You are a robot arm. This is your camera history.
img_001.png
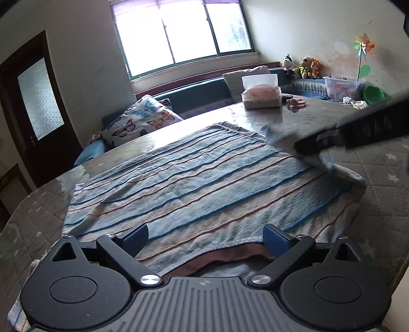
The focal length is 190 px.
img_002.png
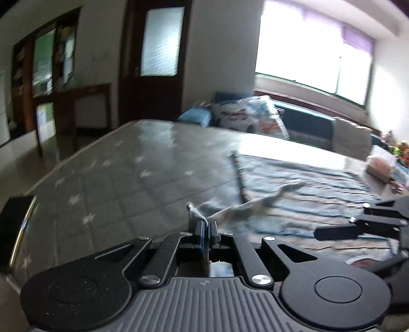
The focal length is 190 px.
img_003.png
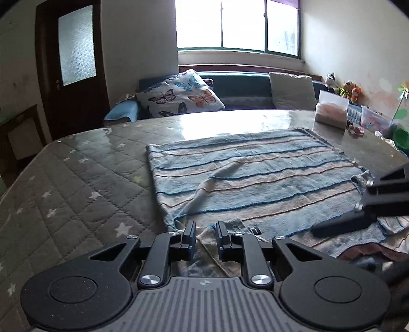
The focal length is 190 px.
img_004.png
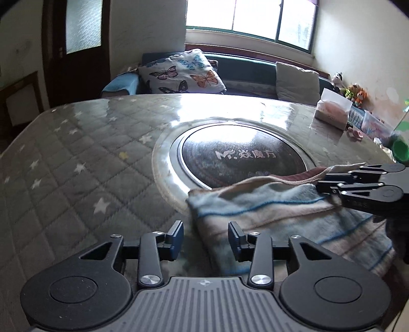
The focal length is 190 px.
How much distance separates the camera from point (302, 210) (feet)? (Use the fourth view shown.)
0.7 feet
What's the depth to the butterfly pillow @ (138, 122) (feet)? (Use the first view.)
4.9 feet
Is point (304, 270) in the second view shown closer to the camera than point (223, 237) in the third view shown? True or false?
true
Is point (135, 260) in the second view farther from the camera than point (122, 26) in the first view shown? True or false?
false
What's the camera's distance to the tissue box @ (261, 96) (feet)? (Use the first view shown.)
1.8 feet
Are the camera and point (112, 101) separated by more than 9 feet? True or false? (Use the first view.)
false
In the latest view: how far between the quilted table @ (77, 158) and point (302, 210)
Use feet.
1.2 feet
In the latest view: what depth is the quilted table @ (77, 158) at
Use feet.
0.9 feet
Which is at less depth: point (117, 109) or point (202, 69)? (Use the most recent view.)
point (117, 109)
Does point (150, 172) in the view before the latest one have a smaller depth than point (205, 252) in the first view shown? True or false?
false
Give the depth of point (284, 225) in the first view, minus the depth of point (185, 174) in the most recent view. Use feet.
-0.3 feet
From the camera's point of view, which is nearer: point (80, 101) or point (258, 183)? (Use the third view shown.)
point (258, 183)
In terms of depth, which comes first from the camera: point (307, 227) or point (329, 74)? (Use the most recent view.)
point (307, 227)
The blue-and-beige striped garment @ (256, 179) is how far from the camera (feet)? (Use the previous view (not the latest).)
1.0 feet
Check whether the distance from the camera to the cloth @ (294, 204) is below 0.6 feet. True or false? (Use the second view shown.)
false
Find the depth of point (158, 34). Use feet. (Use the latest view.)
4.7 feet
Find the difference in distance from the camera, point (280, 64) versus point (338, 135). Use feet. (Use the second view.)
1.8 feet
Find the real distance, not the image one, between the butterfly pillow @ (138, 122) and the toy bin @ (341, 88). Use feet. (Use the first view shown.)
6.5 feet
